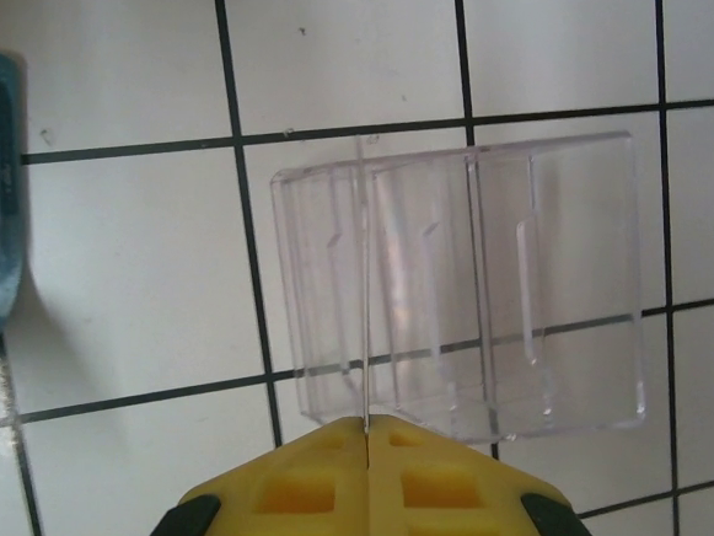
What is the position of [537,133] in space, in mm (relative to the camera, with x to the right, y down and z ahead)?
(82, -61, 220)

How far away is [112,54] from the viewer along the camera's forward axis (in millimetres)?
183

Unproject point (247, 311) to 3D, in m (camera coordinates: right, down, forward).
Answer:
(-0.046, 0.018, 0.203)

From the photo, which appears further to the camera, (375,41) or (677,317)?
(677,317)

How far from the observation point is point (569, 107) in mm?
221

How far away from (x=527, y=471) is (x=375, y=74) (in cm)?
19.9

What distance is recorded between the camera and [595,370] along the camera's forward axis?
0.783 ft

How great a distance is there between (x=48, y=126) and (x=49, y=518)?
0.157 metres

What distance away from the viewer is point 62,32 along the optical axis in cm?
17.9

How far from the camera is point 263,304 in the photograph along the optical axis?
20.4cm

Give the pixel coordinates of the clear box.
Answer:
[455, 283]

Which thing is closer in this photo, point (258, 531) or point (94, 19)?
point (258, 531)

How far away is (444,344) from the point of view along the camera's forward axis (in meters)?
0.222

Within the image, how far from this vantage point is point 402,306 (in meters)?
0.215

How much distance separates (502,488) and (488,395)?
173mm

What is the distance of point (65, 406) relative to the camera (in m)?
0.193

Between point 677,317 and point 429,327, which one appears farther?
point 677,317
